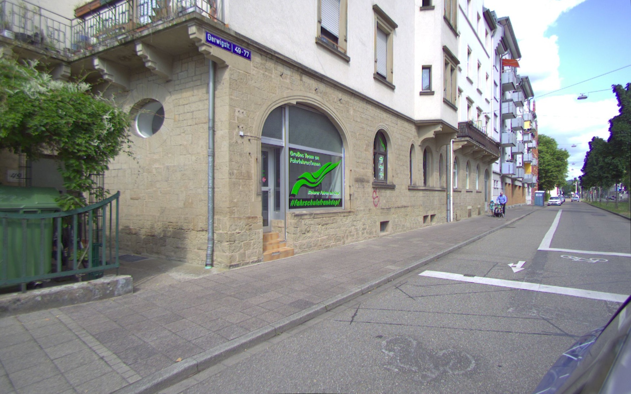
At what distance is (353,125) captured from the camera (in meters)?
10.1

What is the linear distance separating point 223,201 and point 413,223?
945 cm

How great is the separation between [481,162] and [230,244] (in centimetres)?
2327

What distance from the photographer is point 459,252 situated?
29.3ft

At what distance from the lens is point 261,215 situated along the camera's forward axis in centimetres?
848

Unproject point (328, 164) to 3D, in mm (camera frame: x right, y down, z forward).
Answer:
(563, -931, 10755)

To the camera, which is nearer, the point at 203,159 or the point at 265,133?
the point at 203,159

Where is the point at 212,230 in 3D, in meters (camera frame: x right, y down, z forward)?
(-1.98, 0.71, 6.51)

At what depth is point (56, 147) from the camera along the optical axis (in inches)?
173

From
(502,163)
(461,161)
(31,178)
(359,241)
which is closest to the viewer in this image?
(31,178)

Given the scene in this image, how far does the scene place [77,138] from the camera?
4320mm

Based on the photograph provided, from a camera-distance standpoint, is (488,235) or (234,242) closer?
(234,242)

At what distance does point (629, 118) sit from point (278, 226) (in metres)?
32.2

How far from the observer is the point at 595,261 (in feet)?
24.5

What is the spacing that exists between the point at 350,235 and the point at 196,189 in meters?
4.89

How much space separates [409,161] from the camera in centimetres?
1357

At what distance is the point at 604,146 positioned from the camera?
1077 inches

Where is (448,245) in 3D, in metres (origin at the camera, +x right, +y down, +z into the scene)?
(4.14, 1.50, 9.81)

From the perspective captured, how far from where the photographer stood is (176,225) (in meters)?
7.12

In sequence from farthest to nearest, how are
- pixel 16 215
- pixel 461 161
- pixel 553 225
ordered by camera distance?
pixel 461 161 → pixel 553 225 → pixel 16 215

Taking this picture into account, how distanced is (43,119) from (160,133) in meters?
3.46

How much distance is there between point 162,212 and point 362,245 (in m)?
5.42

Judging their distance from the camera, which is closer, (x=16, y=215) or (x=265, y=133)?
(x=16, y=215)
